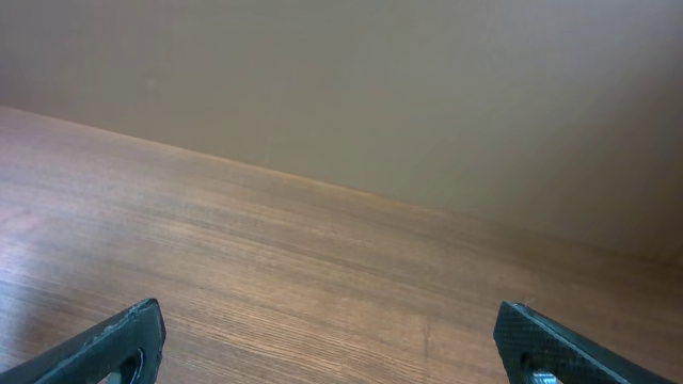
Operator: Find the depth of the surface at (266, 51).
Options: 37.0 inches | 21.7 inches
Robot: 21.7 inches
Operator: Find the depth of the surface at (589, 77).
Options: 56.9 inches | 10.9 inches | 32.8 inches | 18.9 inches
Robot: 18.9 inches
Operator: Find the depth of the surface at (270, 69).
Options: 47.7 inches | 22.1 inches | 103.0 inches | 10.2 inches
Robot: 22.1 inches
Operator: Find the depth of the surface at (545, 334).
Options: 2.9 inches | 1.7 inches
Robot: 2.9 inches
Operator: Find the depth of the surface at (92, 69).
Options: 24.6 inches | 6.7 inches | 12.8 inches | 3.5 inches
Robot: 24.6 inches
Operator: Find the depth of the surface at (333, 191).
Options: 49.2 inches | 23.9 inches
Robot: 23.9 inches
